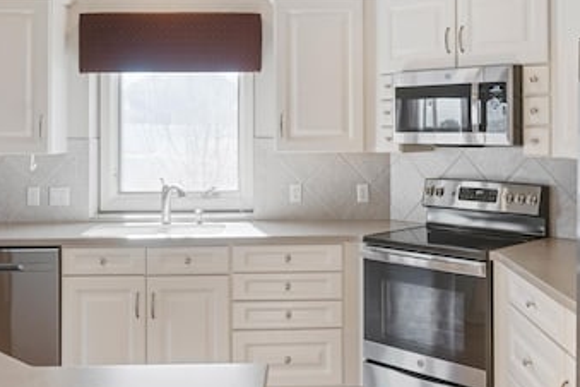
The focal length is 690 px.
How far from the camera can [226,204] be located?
4133mm

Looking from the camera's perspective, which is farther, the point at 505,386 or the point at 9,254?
the point at 9,254

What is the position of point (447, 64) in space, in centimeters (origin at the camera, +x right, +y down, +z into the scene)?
(77, -63, 330)

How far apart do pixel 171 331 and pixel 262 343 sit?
452 mm

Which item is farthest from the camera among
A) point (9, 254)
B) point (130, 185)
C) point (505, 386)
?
point (130, 185)

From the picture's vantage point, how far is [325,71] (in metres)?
3.65

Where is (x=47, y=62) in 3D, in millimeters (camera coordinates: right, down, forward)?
(-1267, -690, 3688)

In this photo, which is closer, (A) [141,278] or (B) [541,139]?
(B) [541,139]

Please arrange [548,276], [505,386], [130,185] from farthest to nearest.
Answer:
[130,185], [505,386], [548,276]

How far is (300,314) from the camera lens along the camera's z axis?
3540 mm

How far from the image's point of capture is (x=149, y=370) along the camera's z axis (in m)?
1.47

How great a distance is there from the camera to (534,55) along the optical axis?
298 centimetres

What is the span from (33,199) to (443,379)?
247 cm

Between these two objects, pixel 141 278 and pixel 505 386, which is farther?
pixel 141 278

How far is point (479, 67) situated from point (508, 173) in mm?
641

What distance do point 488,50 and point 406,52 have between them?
18.1 inches

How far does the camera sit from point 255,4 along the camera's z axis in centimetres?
397

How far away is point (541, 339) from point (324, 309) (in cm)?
130

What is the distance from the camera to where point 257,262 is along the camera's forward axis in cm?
352

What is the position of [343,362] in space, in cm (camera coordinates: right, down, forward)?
(27, 84, 355)

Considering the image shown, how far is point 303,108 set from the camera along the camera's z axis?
12.1 feet

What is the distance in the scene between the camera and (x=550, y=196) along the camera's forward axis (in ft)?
10.8

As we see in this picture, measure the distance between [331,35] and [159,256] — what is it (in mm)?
1436
